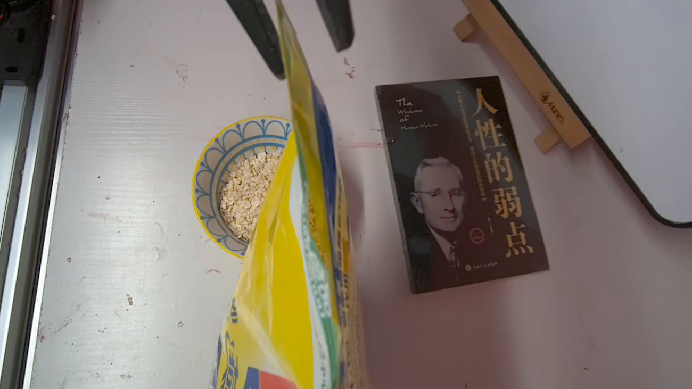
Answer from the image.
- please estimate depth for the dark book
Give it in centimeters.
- Roughly 36.6 cm.
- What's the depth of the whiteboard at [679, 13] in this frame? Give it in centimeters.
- Maybe 29.4 cm.
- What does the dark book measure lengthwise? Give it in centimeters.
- Probably 20.6 cm.
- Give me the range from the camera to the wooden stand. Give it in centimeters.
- 37.8 cm from the camera.
